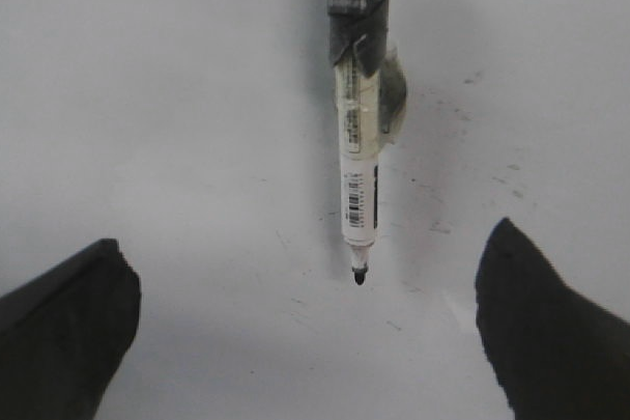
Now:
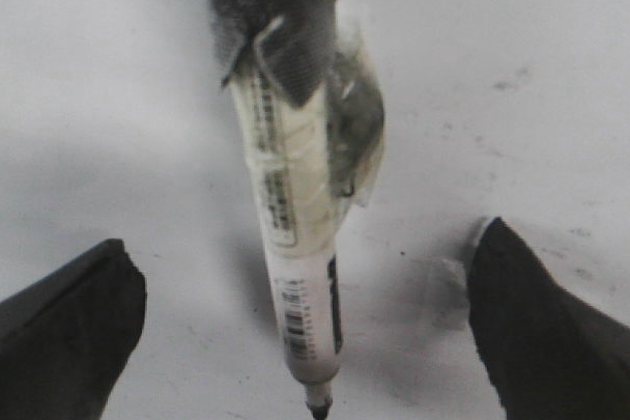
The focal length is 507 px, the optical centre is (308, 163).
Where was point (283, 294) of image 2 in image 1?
[349, 183]
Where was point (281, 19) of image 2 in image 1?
[365, 35]
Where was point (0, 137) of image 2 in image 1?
[185, 102]
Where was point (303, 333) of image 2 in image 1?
[357, 209]
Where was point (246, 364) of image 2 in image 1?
[310, 260]
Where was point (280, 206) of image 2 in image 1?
[354, 129]
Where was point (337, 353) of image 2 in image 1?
[374, 228]
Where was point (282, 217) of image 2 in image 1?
[354, 135]
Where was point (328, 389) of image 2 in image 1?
[367, 256]
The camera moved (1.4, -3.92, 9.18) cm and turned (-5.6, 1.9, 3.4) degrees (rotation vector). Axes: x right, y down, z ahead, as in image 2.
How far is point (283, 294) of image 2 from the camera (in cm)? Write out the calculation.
Same point in image 1: (349, 183)
Lens distortion: small
With the camera's turn undone = (349, 183) rotated by (5.6, -1.9, -3.4) degrees = (332, 131)
Disparity in y = 131 - 294 = -163 px
Pixels from centre = 131 - 163 = -32 px
Depth = (focal length · move down - pixels from centre · move ahead) / disparity = (507 · (-3.92) - (-32) · 9.18) / (-163) = (-1987.44 - (-293.76)) / (-163) = -1693.68 / (-163) = 10.4 cm
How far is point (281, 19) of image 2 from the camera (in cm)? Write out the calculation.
Same point in image 1: (365, 35)
Lens distortion: small
With the camera's turn undone = (365, 35) rotated by (5.6, -1.9, -3.4) degrees = (340, -22)
Disparity in x = 340 - 281 = 59 px
Pixels from centre = 340 - 308 = 32 px
Depth = (focal length · move right - pixels from centre · move ahead) / disparity = (507 · 1.4 - 32 · 9.18) / 59 = (709.8 - 293.76) / 59 = 416.04 / 59 = 7.1 cm
